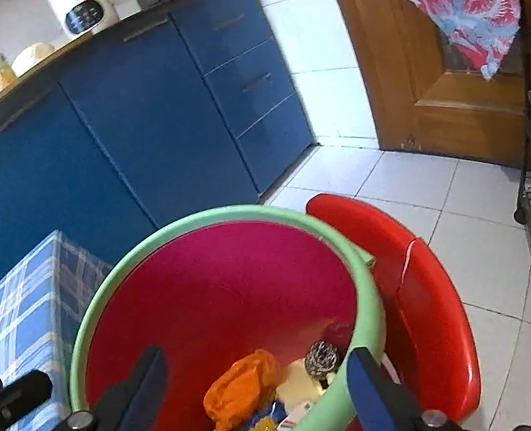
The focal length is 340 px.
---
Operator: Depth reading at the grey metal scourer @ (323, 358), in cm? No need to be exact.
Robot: Around 36 cm.
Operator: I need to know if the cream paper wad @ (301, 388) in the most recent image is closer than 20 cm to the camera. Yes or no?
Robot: No.
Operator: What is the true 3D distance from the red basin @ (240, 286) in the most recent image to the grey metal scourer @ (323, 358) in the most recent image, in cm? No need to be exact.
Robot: Around 13 cm.
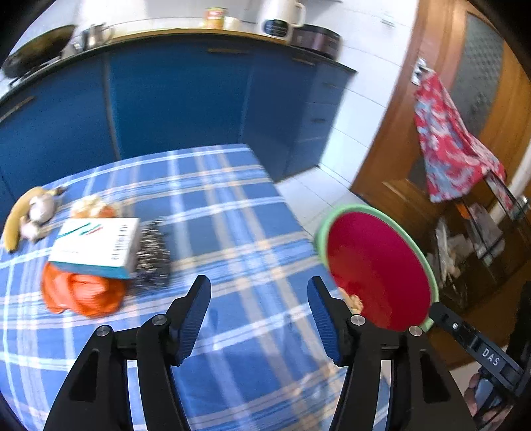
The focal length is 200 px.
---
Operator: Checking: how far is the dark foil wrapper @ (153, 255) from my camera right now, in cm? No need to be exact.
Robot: I'd say 16 cm.
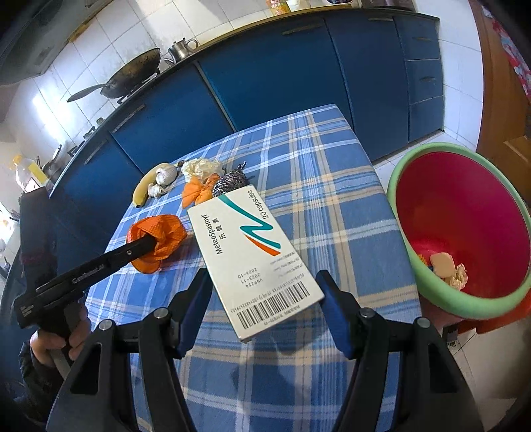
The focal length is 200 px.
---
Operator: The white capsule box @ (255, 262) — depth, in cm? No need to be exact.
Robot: That's 11 cm.
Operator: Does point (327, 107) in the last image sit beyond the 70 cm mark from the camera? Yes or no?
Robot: No.
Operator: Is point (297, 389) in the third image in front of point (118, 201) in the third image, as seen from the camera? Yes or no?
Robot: Yes.
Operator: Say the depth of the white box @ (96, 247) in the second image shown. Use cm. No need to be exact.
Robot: Maybe 13 cm.
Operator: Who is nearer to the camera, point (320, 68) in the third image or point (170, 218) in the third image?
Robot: Closer: point (170, 218) in the third image
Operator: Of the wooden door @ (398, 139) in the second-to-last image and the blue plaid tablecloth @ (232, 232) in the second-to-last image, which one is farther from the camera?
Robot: The wooden door is the farther one.
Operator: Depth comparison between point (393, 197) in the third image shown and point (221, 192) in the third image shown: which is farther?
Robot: Farther: point (221, 192) in the third image shown
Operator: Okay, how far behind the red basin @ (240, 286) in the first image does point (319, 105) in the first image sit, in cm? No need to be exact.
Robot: Looks like 95 cm.
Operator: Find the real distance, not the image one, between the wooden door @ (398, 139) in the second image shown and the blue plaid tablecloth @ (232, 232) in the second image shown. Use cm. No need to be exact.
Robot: Looks like 116 cm.
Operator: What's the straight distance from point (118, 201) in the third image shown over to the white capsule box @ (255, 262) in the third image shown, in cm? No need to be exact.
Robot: Around 86 cm.
